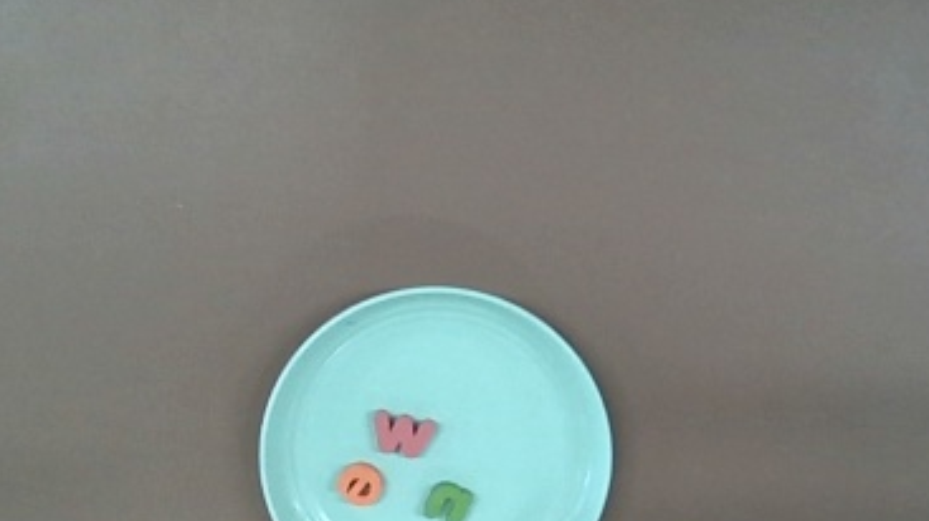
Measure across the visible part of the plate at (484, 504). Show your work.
Real size ≈ 19.8 cm
Edges: (261, 456), (611, 456)
Size in the image = 611 - 261 = 350 px
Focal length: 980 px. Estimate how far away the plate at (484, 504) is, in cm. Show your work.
Distance = focal length · real size / size in the image = 980 · 19.8 / 350 = 55.4 cm
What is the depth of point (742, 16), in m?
0.538
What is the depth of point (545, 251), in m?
0.559
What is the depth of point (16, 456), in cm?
57.5
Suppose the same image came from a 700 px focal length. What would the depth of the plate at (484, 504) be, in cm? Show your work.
Distance = focal length · real size / size in the image = 700 · 19.8 / 350 = 39.6 cm
